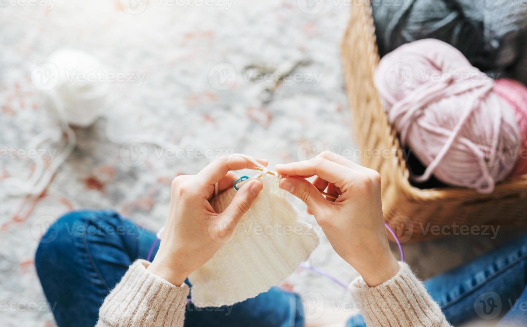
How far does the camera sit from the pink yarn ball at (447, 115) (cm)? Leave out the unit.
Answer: 41.7
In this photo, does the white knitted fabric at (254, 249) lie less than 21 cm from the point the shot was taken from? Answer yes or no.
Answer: no
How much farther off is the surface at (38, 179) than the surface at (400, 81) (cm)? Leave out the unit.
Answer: 9.9
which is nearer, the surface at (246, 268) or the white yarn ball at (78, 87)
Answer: surface at (246, 268)
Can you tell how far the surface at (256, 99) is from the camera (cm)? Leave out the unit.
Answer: 58.5
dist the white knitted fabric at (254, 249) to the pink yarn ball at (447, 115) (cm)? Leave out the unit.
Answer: 21.3
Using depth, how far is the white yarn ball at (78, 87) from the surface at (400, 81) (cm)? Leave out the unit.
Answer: 33.8
